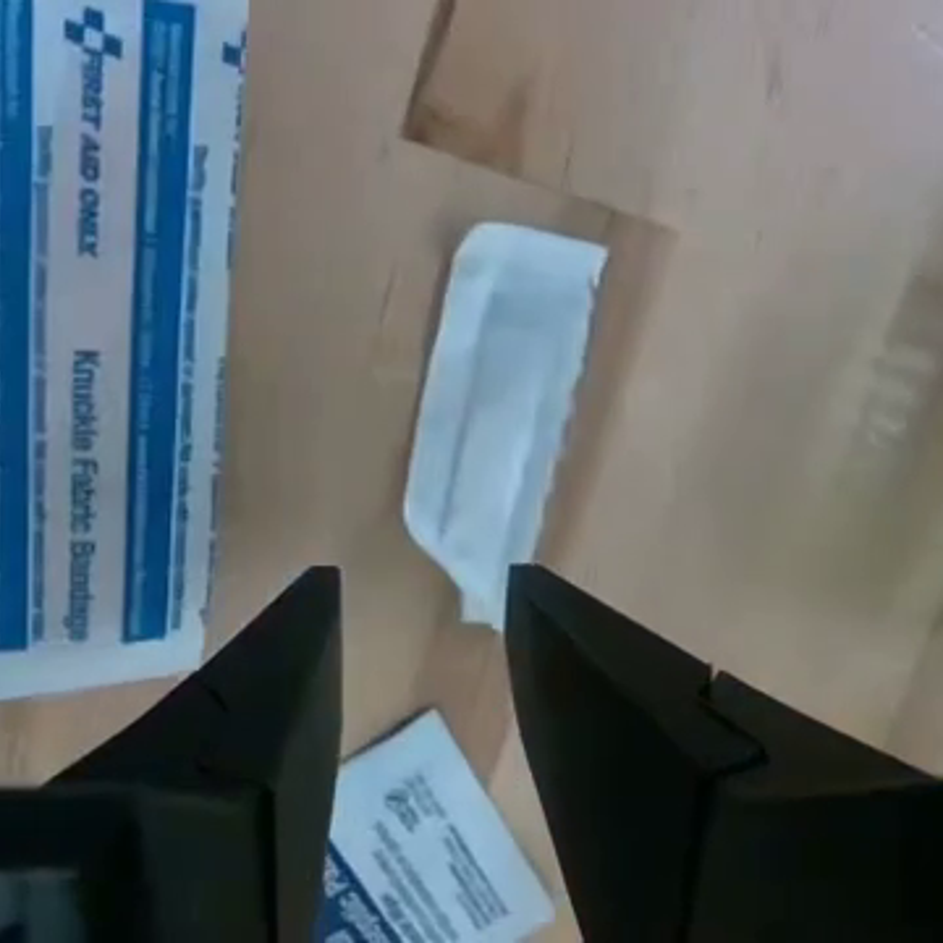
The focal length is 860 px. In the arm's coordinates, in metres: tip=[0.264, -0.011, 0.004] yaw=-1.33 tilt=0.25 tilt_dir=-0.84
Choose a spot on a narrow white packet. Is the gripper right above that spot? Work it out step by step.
Narrow white packet: at (496, 402)
Going straight down, the gripper lands at: (411, 574)
Error right in the image ~ 0.012 m
Error up in the image ~ 0.025 m
Image right, in the arm's axes = (cos(yaw), sin(yaw)) = (cos(-1.33), sin(-1.33)) = (0.238, -0.971)
Image up, in the arm's axes = (-sin(yaw), cos(yaw)) = (0.971, 0.238)
Move = error right * image right + error up * image up = 0.012 * (0.238, -0.971) + 0.025 * (0.971, 0.238) = (0.027, -0.006) m
Goal = tip + move = (0.264, -0.011) + (0.027, -0.006) = (0.291, -0.017) m
Length of the move = sqrt(0.027**2 + (-0.006)**2) = 0.028 m
Lined up (within 0.02 m)? 0.028 >= 0.02, so no
